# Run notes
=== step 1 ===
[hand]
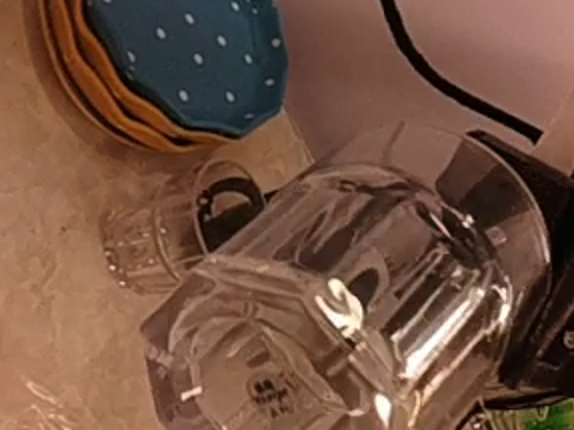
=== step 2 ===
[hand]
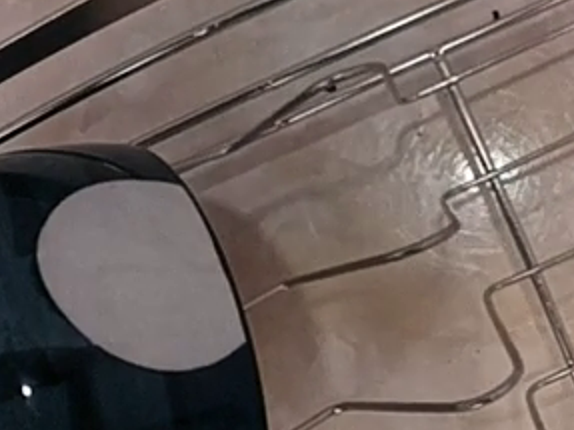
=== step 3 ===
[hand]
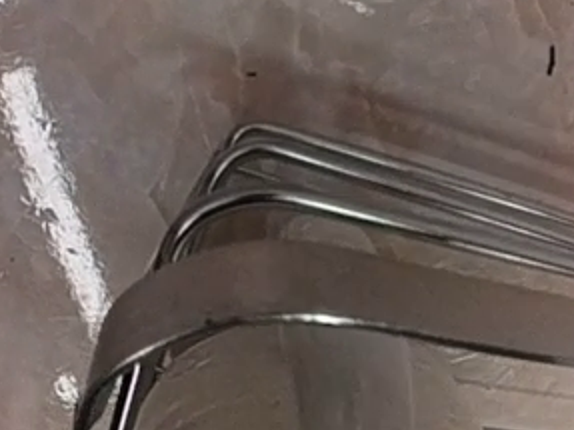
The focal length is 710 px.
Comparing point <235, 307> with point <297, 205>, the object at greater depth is point <297, 205>.
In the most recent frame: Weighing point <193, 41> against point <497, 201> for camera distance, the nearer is point <193, 41>.
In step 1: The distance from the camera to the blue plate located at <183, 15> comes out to 49.2 centimetres.
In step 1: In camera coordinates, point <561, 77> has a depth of 68.7 centimetres.
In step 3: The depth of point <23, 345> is 20.1 centimetres.
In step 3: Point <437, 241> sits 19.5 centimetres from the camera.
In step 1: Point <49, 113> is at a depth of 45.0 centimetres.
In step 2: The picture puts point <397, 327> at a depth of 22.5 centimetres.
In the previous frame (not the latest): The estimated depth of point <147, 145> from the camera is 24.8 centimetres.
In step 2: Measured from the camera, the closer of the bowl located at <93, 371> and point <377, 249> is the bowl located at <93, 371>.
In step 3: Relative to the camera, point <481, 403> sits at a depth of 22.5 centimetres.
